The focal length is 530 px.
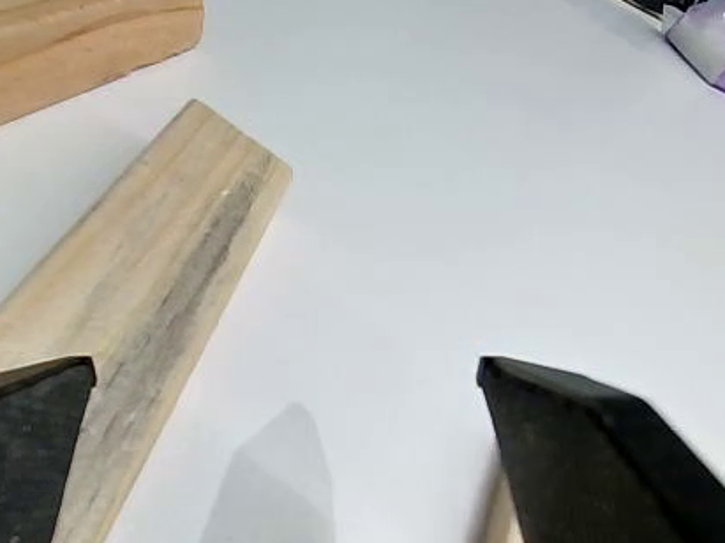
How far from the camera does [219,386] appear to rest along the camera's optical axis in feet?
0.402

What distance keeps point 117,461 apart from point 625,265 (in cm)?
20.7

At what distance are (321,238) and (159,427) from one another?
8.4 centimetres

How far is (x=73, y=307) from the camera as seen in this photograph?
109mm

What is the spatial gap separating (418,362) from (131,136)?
0.112 meters

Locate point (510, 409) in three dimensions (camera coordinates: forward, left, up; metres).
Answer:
(0.091, -0.025, -0.023)

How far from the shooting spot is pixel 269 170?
0.166 m

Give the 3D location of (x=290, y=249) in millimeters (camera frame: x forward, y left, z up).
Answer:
(161, 22, 6)

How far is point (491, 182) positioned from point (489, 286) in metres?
0.062

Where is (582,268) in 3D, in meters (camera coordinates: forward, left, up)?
(0.216, -0.083, 0.000)

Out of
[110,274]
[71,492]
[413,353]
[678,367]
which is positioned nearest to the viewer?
[71,492]

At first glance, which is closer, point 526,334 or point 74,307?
point 74,307

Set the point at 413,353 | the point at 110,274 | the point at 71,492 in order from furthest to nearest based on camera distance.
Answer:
the point at 413,353
the point at 110,274
the point at 71,492

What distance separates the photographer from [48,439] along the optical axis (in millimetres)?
76

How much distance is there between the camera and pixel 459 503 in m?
0.127

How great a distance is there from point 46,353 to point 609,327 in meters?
0.178

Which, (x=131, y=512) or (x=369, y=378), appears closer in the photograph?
(x=131, y=512)

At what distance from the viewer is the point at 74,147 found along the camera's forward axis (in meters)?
0.155

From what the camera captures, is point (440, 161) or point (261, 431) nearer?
point (261, 431)

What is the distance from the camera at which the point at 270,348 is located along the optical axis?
0.444 ft

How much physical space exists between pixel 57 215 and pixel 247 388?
68 millimetres

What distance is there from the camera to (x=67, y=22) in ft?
0.534

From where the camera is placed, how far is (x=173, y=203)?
0.140 meters
